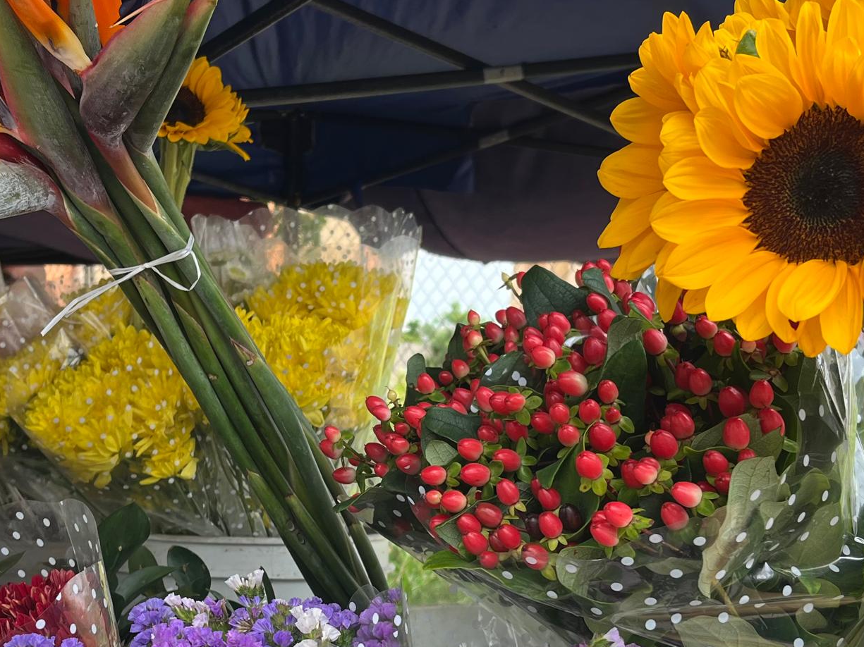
**Question:** How far away from the viewer does the berry bouquet at (630, 474) sit? Answer in a sentence.
**Answer:** Looking through the camera, the berry bouquet at (630, 474) is about 58.6 cm away.

**Question:** Which is nearest the camera out of the sunflower at (811, 178) and the yellow chrysanthemum bouquet at (293, 328)? Answer in a sentence.
**Answer:** Between the sunflower at (811, 178) and the yellow chrysanthemum bouquet at (293, 328), the lens is nearest to the sunflower.

**Question:** What's the range from the camera to the white string tie at (125, 278)? Answer in a sentence.
**Answer:** The image puts the white string tie at (125, 278) at a depth of 71.0 cm.

